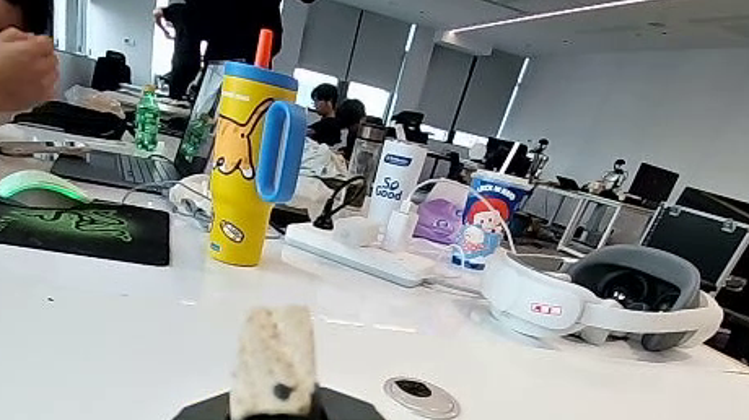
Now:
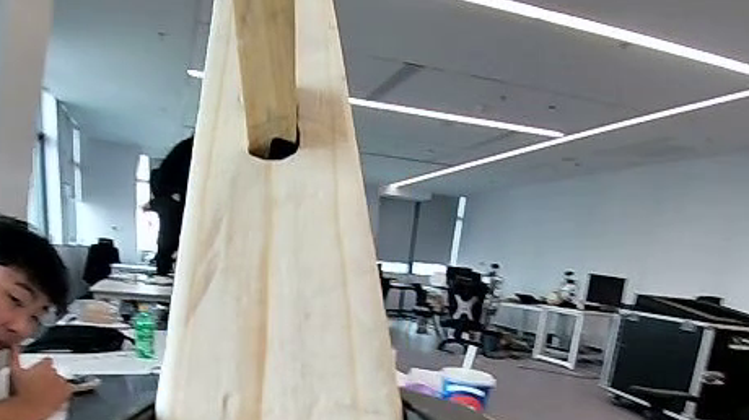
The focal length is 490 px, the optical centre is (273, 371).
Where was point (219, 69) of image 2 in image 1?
out of view
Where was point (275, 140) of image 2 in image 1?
moved
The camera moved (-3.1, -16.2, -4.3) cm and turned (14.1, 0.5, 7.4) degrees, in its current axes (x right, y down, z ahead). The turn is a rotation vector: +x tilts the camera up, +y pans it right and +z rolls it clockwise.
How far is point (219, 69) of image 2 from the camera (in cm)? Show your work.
Same point in image 1: out of view, so can't triangulate
Depth ≈ 11.4 cm
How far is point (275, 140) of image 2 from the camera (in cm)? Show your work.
Same point in image 1: it moved, so can't triangulate
Depth ≈ 10.5 cm
